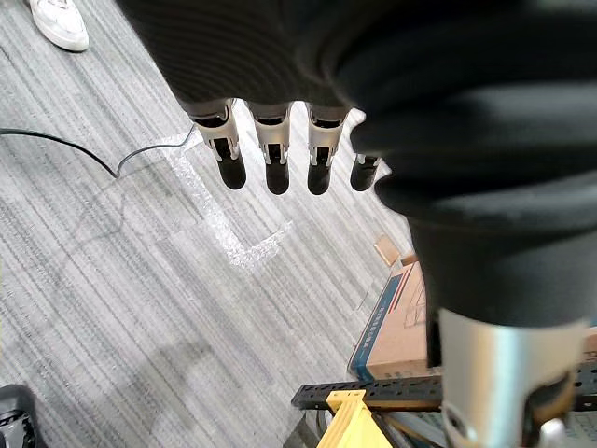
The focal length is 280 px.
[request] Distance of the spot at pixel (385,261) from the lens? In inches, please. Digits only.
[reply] 44
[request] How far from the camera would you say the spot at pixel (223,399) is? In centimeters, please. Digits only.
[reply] 56
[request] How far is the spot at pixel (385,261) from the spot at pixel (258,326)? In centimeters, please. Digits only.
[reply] 62
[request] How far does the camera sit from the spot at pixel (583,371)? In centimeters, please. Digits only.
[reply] 32
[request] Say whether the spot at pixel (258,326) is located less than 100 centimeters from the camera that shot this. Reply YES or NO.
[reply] YES
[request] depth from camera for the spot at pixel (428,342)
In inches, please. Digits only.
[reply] 3
